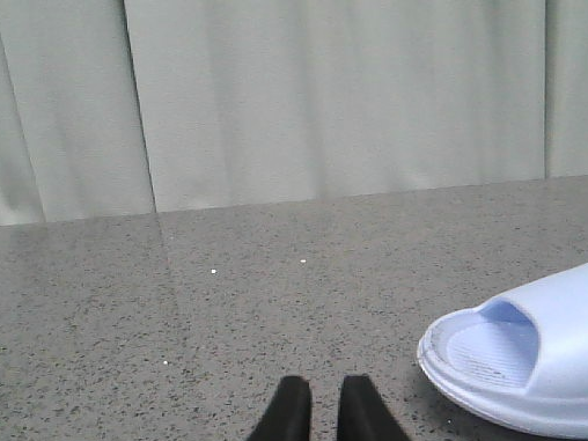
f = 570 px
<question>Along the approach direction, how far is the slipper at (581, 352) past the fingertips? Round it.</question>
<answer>The slipper at (581, 352) is 11 cm ahead.</answer>
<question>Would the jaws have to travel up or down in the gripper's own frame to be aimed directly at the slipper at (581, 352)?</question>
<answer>Move down.</answer>
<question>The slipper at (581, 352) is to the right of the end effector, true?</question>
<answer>yes</answer>
